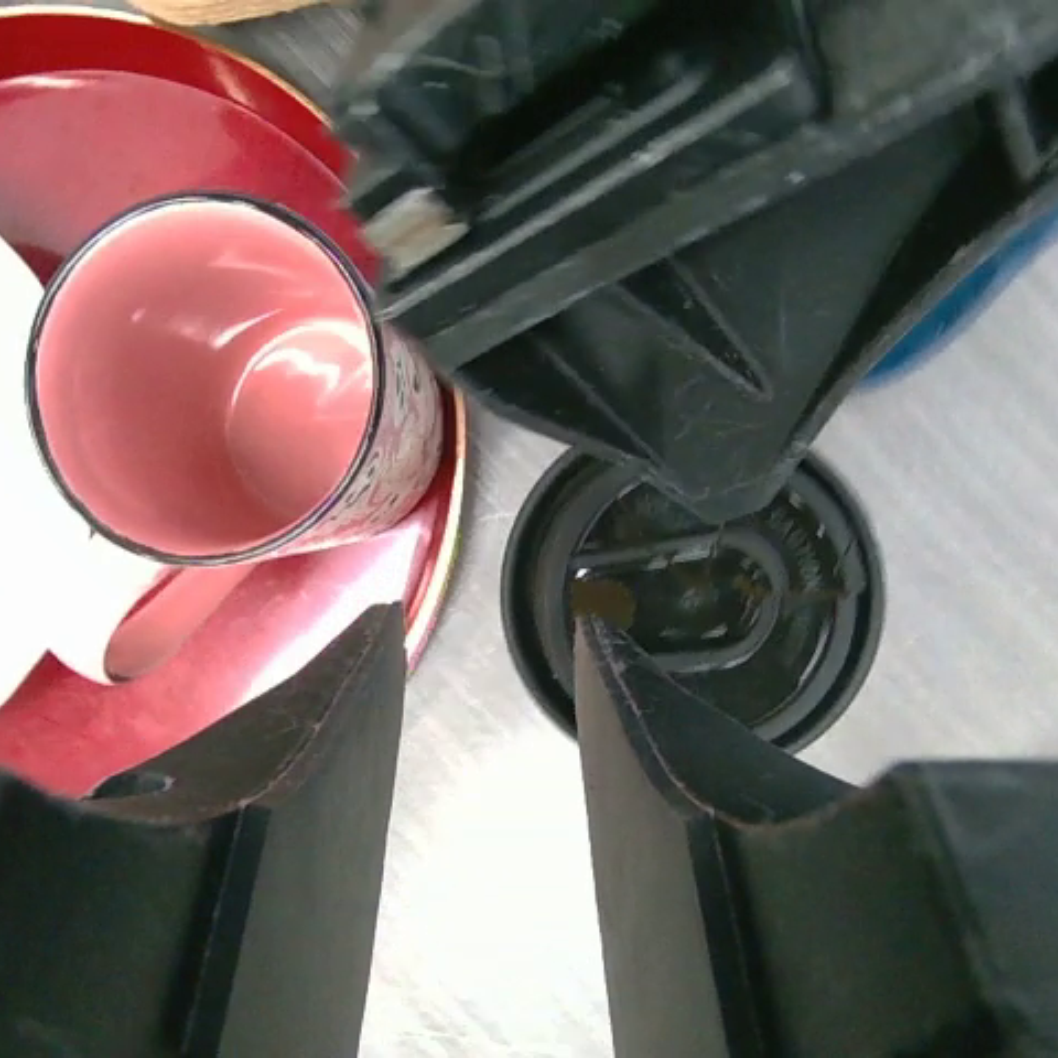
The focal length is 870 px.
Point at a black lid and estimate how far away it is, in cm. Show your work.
Pixel: (759, 607)
Opposite edges: (503, 598), (882, 605)
Apparent size = √((882 - 503)² + (605 - 598)²) = 379 px
Real size ≈ 8.6 cm
Distance from the camera = focal length · real size / apparent size = 870 · 8.6 / 379 = 19.7 cm
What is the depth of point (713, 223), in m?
0.083
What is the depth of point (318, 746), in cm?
8.6
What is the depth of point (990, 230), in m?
0.090
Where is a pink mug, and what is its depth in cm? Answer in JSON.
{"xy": [230, 417], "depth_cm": 31.5}
